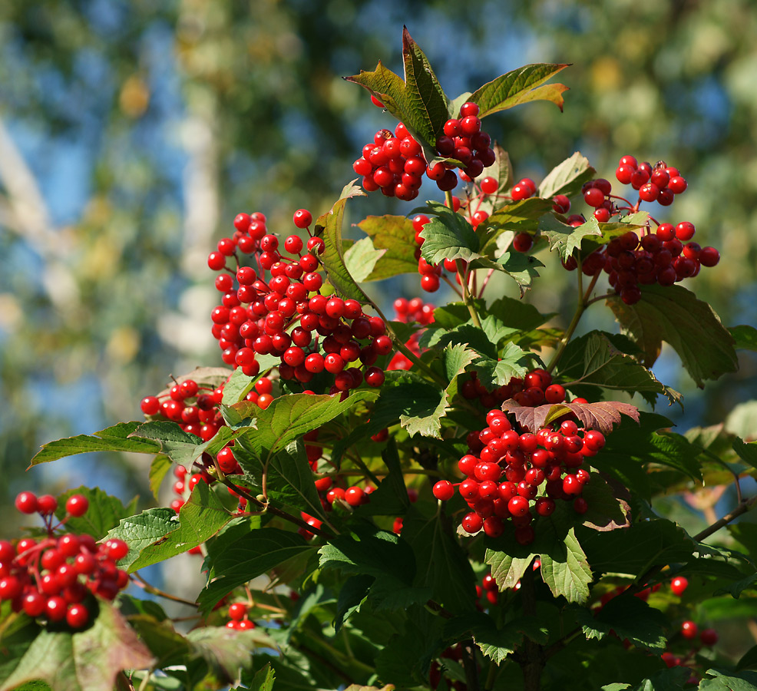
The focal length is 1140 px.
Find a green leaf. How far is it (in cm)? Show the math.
Location: (295, 418)
Endpoints: (246, 435), (375, 391)
Apparent span = √((375 − 246)² + (435 − 391)²) = 136 px
True span ≈ 5.9 cm
Distance = focal length × true span / apparent span = 1140 × 5.9 / 136 = 49.5 cm
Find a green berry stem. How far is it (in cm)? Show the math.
Location: (576, 315)
Endpoints: (551, 372), (594, 274)
Apparent span = √((594 − 551)² + (372 − 274)²) = 107 px
True span ≈ 5.3 cm
Distance = focal length × true span / apparent span = 1140 × 5.3 / 107 = 56.5 cm
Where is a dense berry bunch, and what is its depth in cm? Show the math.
Location: (291, 310)
Endpoints: (219, 244), (378, 385)
Apparent span = √((378 − 219)² + (385 − 244)²) = 213 px
True span ≈ 10.0 cm
Distance = focal length × true span / apparent span = 1140 × 10.0 / 213 = 53.5 cm
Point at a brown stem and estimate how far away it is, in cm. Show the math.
Location: (276, 510)
Endpoints: (223, 481), (328, 537)
Apparent span = √((328 − 223)² + (537 − 481)²) = 119 px
True span ≈ 5.5 cm
Distance = focal length × true span / apparent span = 1140 × 5.5 / 119 = 52.7 cm
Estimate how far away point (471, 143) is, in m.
0.547
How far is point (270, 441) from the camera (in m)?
0.501
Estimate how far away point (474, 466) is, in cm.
51.0
